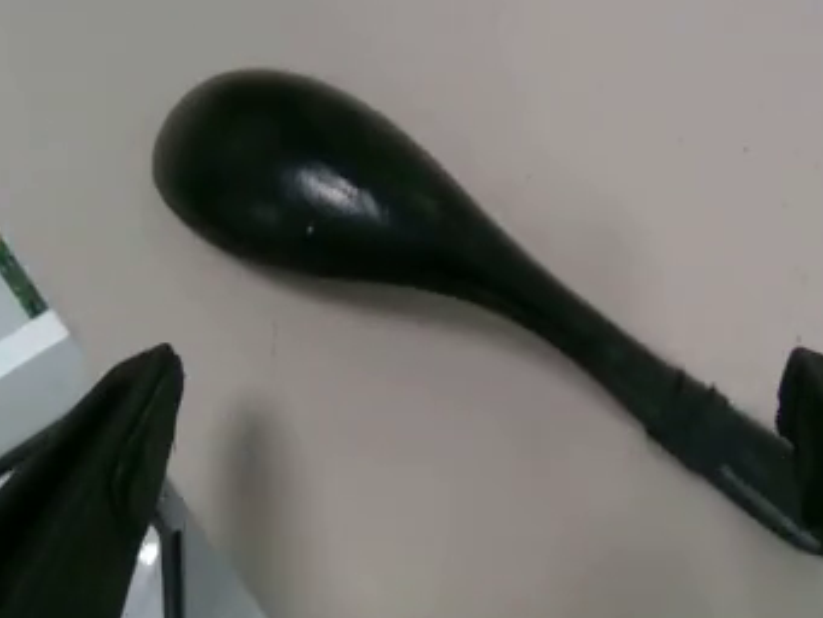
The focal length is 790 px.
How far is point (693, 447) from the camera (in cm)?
15.9
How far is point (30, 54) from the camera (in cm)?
15.7
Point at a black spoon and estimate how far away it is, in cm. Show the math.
Pixel: (293, 175)
Endpoints: (172, 113), (726, 402)
Apparent size = sqrt((726 - 172)^2 + (402 - 113)^2) = 625 px
Physical size ≈ 12.2 cm
Distance = focal length * physical size / apparent size = 790 * 12.2 / 625 = 15.4 cm
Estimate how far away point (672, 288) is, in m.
0.168
